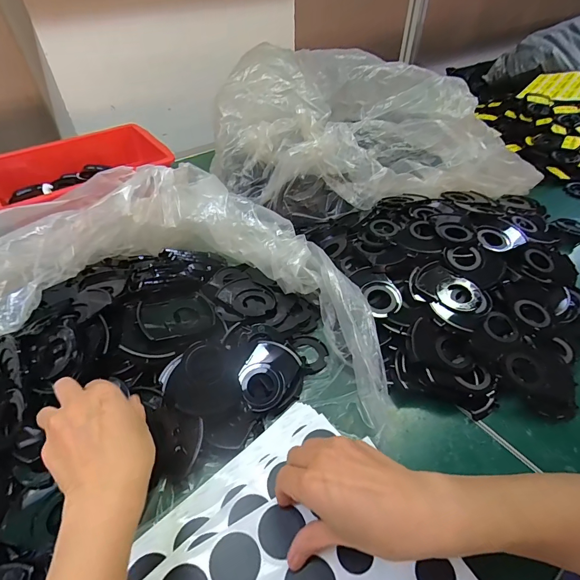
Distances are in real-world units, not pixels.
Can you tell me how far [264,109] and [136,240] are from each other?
319 mm

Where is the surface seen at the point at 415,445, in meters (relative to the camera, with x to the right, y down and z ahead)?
(0.128, 0.158, 0.373)

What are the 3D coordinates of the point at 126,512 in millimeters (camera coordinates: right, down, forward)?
(-109, 148, 244)

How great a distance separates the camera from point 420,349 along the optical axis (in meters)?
0.413

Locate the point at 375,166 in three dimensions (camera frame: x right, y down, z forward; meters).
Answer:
(0.139, -0.200, 0.594)

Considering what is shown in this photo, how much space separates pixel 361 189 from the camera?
0.605 metres

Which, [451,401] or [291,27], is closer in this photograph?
[451,401]

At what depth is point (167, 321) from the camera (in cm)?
42.6

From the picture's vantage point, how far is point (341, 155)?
1.986 ft

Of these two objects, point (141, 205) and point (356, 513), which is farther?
point (141, 205)

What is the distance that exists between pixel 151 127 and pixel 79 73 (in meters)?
0.213

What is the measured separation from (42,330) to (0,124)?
134.5 cm

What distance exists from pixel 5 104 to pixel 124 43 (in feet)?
2.054

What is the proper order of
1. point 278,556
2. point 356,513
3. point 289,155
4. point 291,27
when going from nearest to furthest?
point 356,513 < point 278,556 < point 289,155 < point 291,27

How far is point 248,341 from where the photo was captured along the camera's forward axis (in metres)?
0.429

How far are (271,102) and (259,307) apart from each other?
1.252ft

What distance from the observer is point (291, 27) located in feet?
3.733

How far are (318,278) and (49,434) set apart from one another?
30.2 centimetres

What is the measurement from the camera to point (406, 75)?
0.709 m

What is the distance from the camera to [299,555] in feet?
0.941

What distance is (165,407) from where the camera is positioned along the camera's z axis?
1.229 feet

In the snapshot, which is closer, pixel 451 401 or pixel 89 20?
pixel 451 401

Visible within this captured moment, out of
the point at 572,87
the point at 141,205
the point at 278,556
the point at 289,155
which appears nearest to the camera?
the point at 278,556
